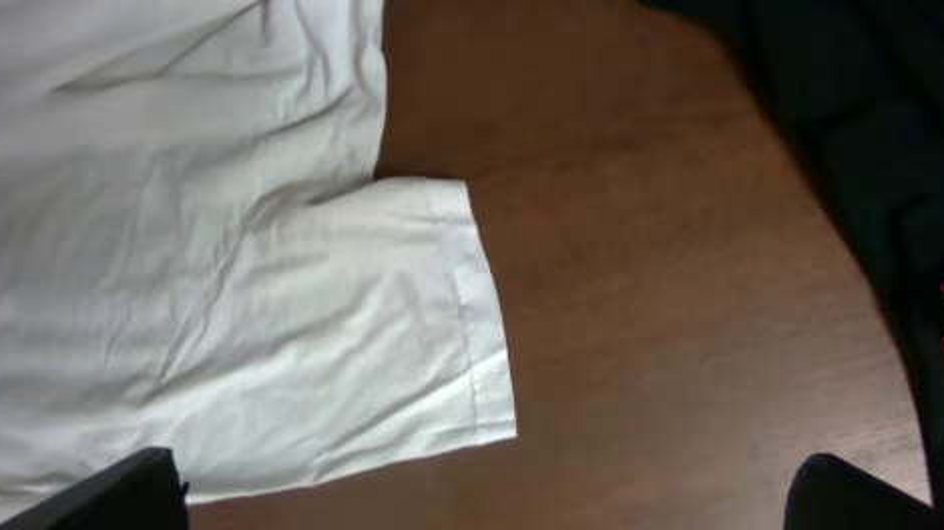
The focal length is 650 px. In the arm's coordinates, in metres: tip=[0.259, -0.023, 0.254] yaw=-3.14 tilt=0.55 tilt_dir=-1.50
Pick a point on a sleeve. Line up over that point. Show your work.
Sleeve: pixel (390, 330)
Where the gripper would land: (506, 367)
Gap right in the image ≈ -0.064 m
Gap up in the image ≈ 0.019 m
Image right, in the arm's axes = (cos(yaw), sin(yaw)) = (cos(-3.14), sin(-3.14)) = (-1.000, -0.002)
Image up, in the arm's axes = (-sin(yaw), cos(yaw)) = (0.002, -1.000)
Move = gap right * image right + gap up * image up = -0.064 * (-1.000, -0.002) + 0.019 * (0.002, -1.000) = (0.064, -0.019) m
Goal = tip + move = (0.259, -0.023) + (0.064, -0.019) = (0.323, -0.042) m
Distance to move = sqrt(0.064^2 + (-0.019)^2) = 0.067 m
Lined up to begin with (within 0.02 m)? 0.067 >= 0.02, so no
